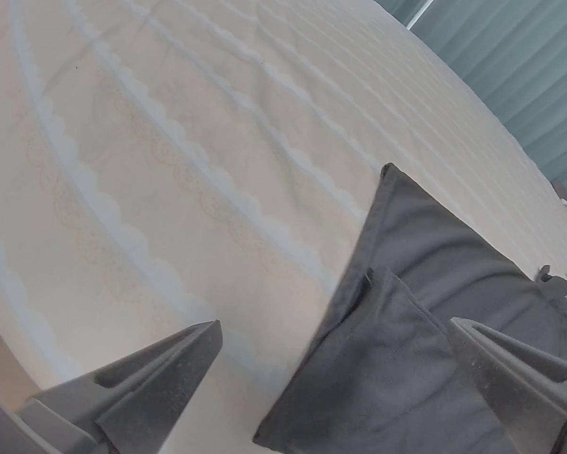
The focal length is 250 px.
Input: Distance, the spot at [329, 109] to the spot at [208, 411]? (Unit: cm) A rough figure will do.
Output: ~30 cm
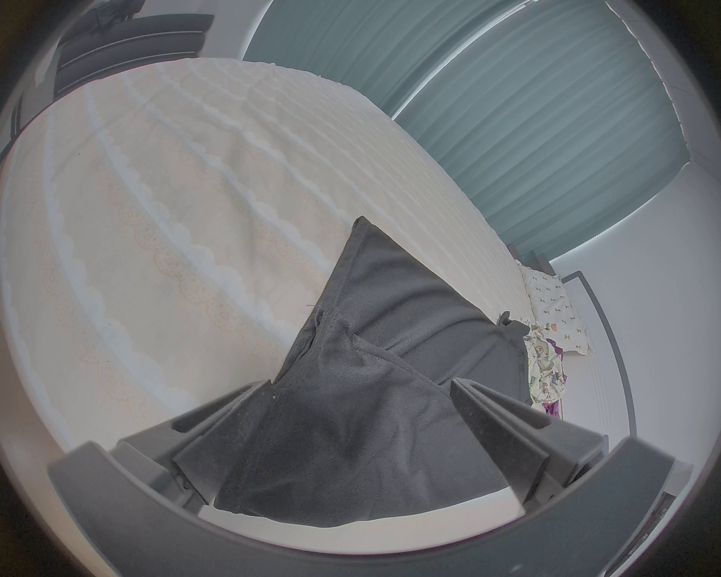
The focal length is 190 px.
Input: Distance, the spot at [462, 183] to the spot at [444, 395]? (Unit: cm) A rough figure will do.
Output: ~159 cm
